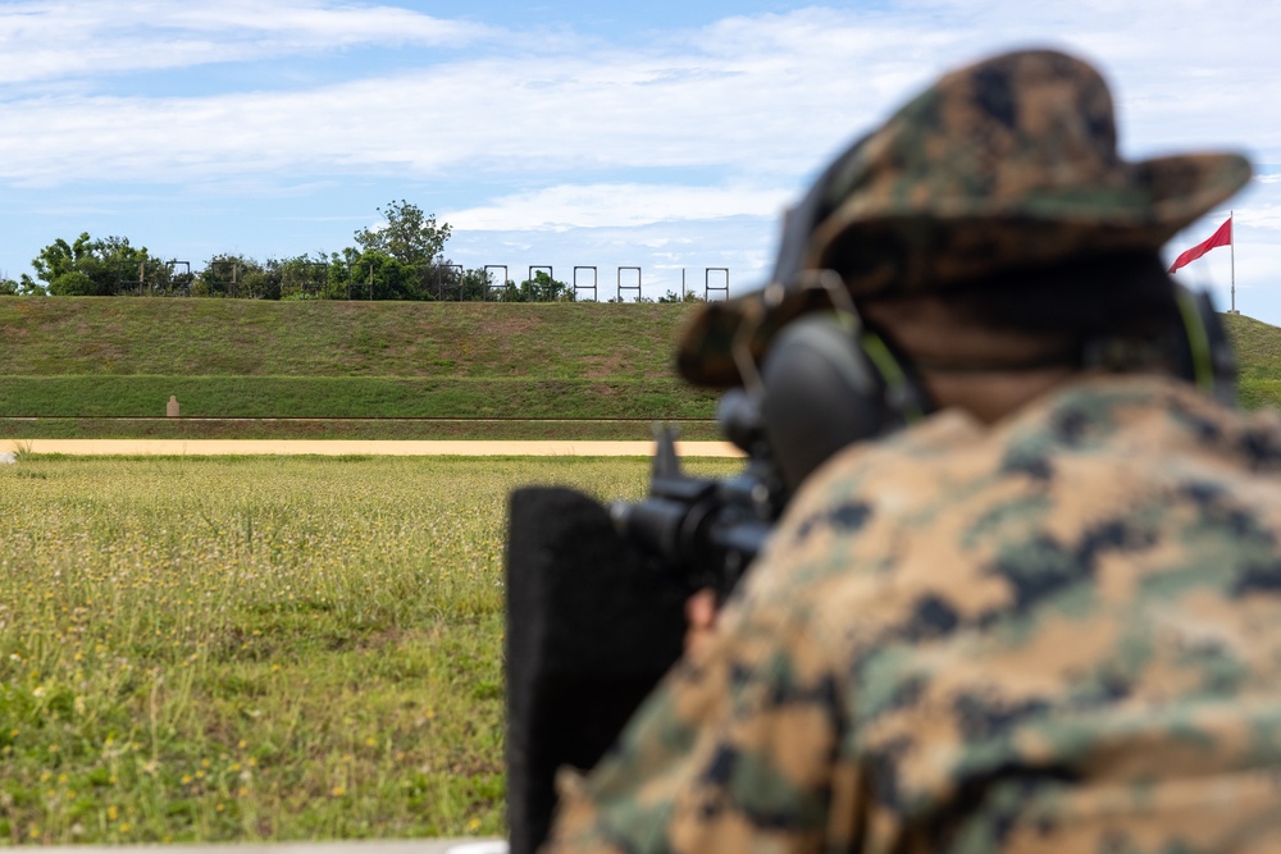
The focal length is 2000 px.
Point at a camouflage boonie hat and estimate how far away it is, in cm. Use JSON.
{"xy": [970, 200], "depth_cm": 100.9}
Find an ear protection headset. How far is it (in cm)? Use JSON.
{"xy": [884, 384], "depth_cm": 103.7}
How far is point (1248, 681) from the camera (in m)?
0.90
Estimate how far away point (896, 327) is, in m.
1.05
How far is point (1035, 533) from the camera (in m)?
0.91
